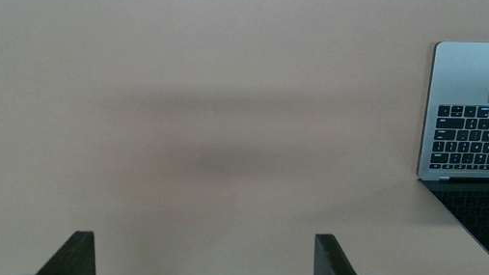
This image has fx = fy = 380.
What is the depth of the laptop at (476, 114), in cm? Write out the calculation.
Real size: about 26.4 cm
Edge pixels: (476, 42), (476, 238)
Apparent size = 238 - 42 = 196 px
Distance from the camera = focal length * real size / apparent size = 380 * 26.4 / 196 = 51.2 cm
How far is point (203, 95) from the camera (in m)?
0.550
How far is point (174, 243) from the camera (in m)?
0.609
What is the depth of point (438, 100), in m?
0.541
